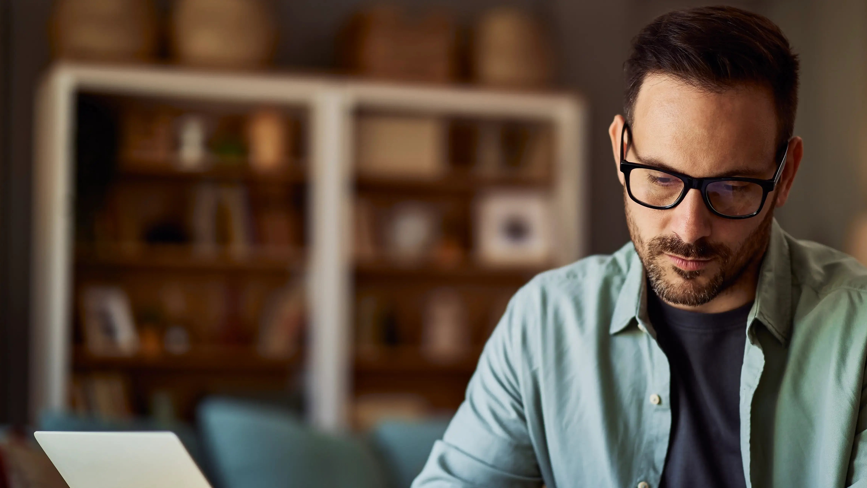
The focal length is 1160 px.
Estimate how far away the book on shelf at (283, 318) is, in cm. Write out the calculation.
Edge pixels: (292, 280), (282, 359)
Actual span: about 35.5 cm
Span in pixels = sqrt((292 - 282)^2 + (359 - 280)^2) = 80 px
Depth = focal length * actual span / span in pixels = 1160 * 35.5 / 80 = 514.8 cm
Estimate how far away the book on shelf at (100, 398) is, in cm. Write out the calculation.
Edge pixels: (69, 396), (129, 395)
Actual span: about 24.7 cm
Span in pixels = sqrt((129 - 69)^2 + (396 - 395)^2) = 60 px
Depth = focal length * actual span / span in pixels = 1160 * 24.7 / 60 = 477.5 cm
